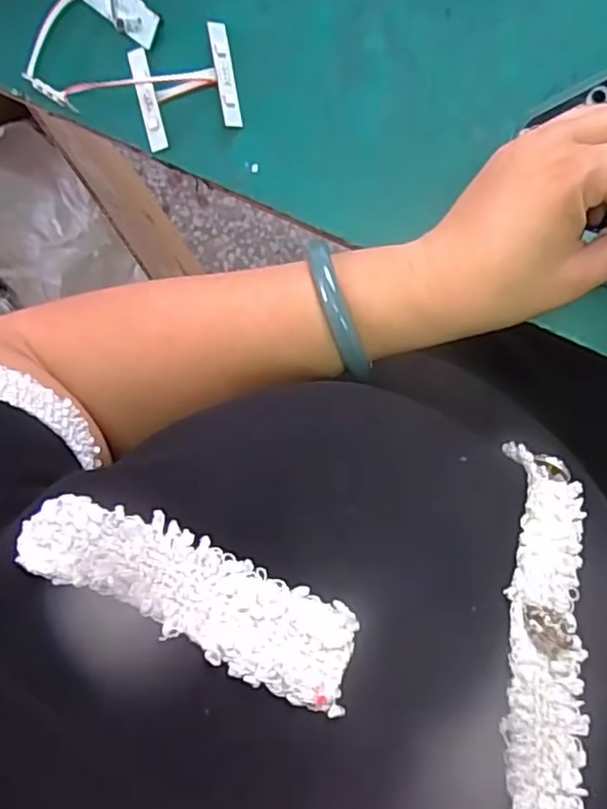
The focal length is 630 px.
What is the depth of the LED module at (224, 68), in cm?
34.5
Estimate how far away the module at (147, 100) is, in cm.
35.0
